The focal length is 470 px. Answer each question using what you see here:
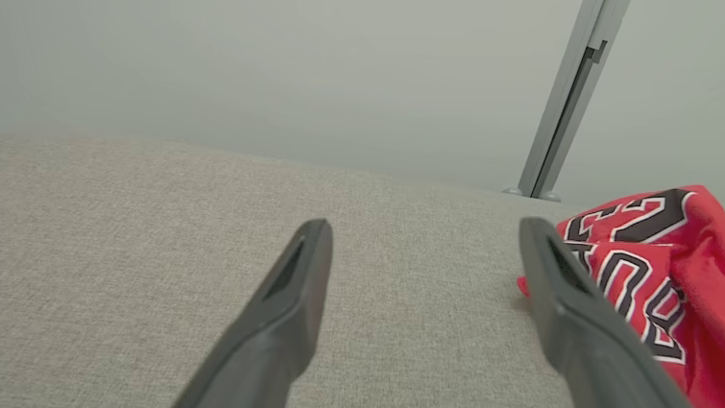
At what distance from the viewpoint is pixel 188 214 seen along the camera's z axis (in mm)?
354

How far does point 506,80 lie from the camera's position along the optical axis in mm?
677

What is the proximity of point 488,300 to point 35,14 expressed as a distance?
2.303 ft

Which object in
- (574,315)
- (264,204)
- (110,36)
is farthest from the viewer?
(110,36)

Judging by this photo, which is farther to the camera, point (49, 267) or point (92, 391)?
point (49, 267)

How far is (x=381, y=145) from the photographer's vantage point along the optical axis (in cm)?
74.3

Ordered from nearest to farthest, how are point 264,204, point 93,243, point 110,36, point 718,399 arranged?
point 718,399 < point 93,243 < point 264,204 < point 110,36

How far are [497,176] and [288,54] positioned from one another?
372mm

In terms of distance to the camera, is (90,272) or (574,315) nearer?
(574,315)

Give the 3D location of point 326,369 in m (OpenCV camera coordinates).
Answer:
(-0.016, 0.082, 0.251)

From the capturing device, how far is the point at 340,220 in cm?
37.4

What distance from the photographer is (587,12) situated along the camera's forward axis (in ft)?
2.040

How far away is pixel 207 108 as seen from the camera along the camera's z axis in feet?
2.384

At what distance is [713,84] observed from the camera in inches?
25.67

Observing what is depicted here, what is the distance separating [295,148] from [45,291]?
0.494 m

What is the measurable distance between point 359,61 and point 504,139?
0.253 m

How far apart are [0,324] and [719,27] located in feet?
2.765

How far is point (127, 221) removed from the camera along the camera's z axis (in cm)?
34.0

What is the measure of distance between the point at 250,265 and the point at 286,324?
238 mm

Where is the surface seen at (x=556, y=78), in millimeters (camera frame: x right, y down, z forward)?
(290, -187, 672)

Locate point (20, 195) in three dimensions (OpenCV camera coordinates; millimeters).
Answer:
(-231, -7, 358)

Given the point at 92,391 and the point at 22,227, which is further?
the point at 22,227

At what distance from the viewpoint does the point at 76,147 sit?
43.5 centimetres
